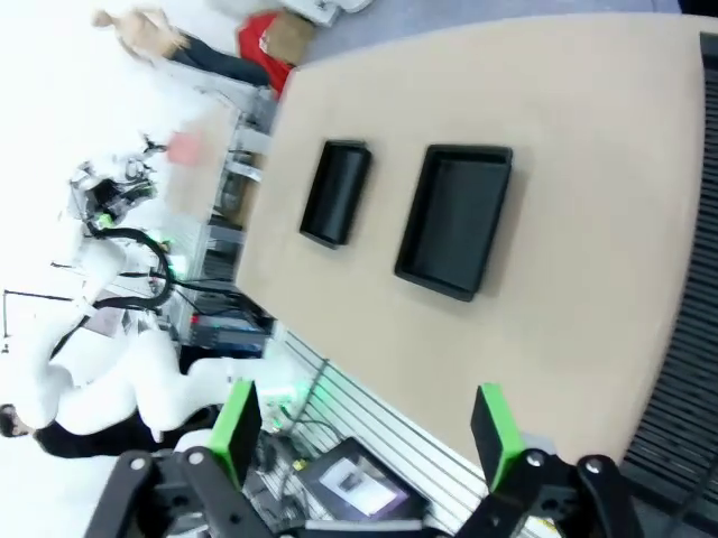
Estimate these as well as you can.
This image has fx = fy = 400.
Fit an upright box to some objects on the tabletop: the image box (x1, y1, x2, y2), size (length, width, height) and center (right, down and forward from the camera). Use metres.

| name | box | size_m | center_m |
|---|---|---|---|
| black rectangular tray | [395, 145, 513, 302] | [0.191, 0.137, 0.029] | [0.126, -0.066, 0.503] |

